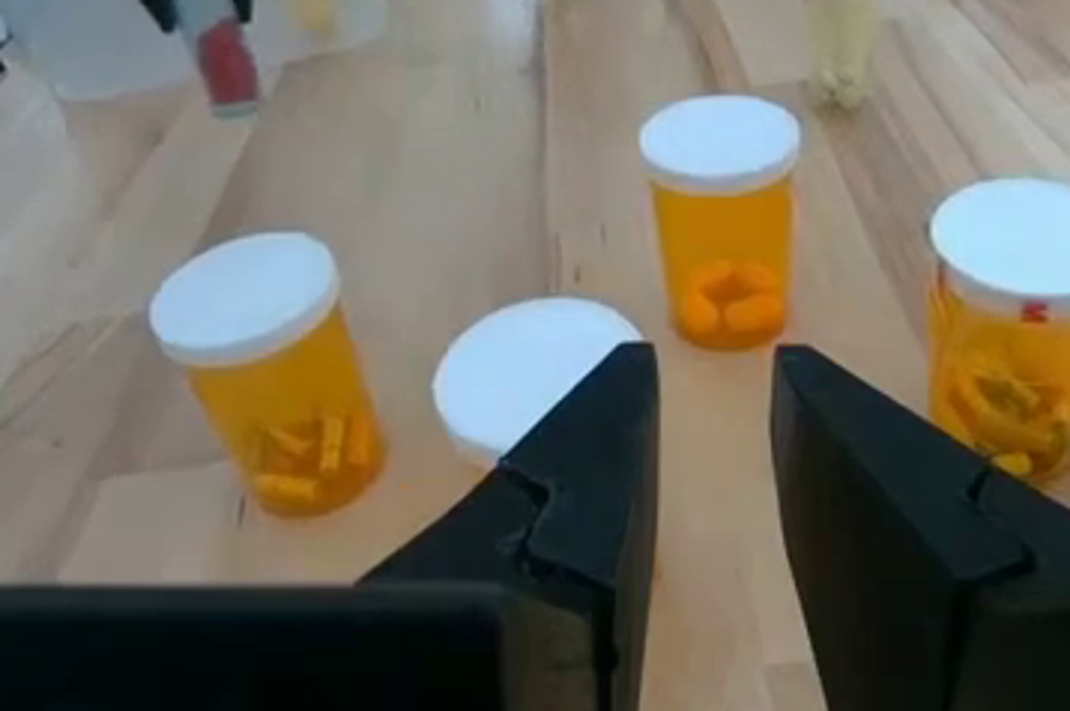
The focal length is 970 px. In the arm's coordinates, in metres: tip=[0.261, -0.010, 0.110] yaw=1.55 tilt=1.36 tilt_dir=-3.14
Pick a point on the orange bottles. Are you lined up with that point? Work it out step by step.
Orange bottles: pixel (724, 225)
Spot straight below the gripper: below the image
Gap right in the image ≈ 0.009 m
Gap up in the image ≈ 0.145 m
Image right, in the arm's axes = (cos(yaw), sin(yaw)) = (cos(1.55), sin(1.55)) = (0.021, 1.000)
Image up, in the arm's axes = (-sin(yaw), cos(yaw)) = (-1.000, 0.021)
Move = gap right × image right + gap up × image up = 0.009 × (0.021, 1.000) + 0.145 × (-1.000, 0.021) = (-0.145, 0.012) m
Target = tip + move = (0.261, -0.010) + (-0.145, 0.012) = (0.116, 0.002) m
Distance to move = √((-0.145)² + 0.012²) = 0.145 m
Lined up (within 0.02 m)? 0.145 ≥ 0.02, so no
